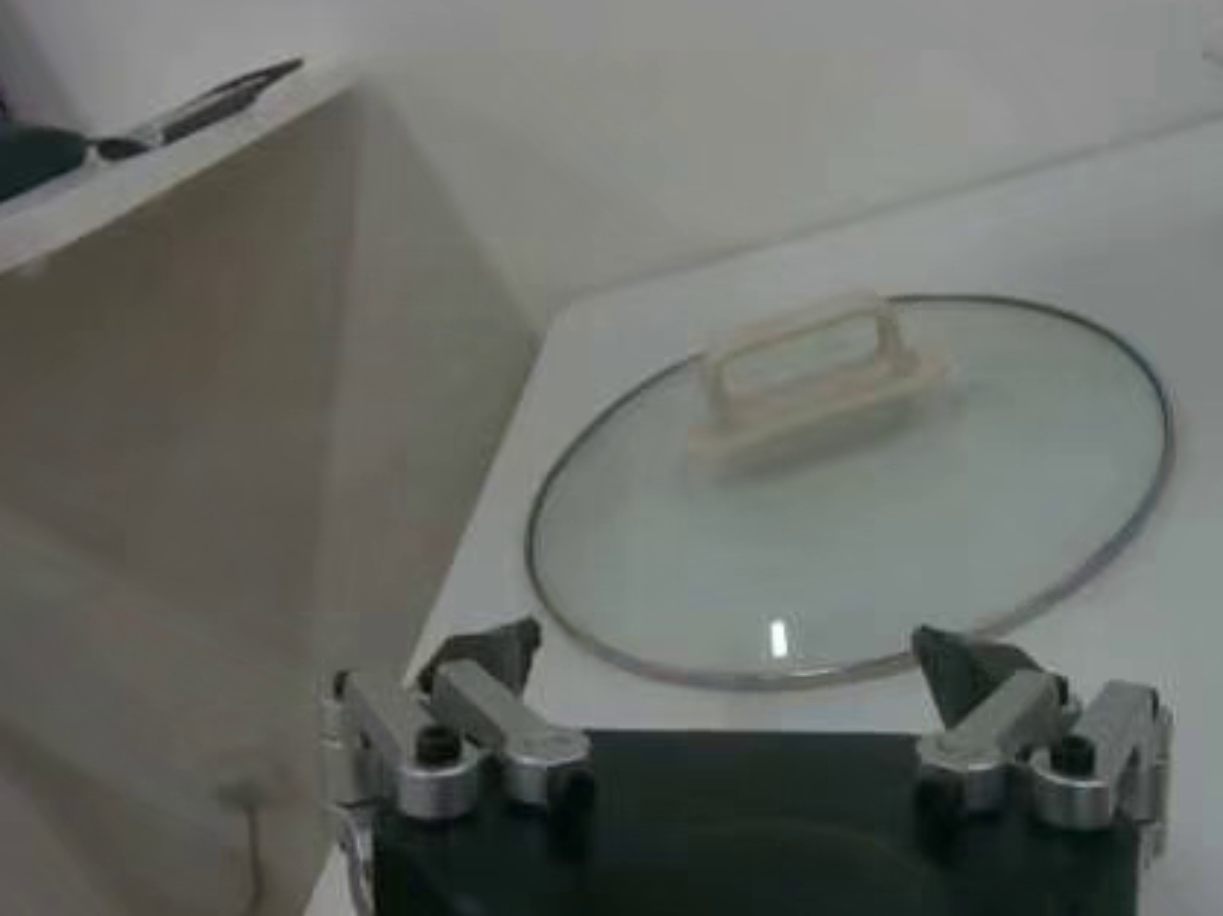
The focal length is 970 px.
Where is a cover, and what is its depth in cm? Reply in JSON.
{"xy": [923, 490], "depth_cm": 38.7}
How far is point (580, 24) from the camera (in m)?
0.627
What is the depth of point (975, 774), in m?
0.144
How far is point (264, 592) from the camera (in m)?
0.871
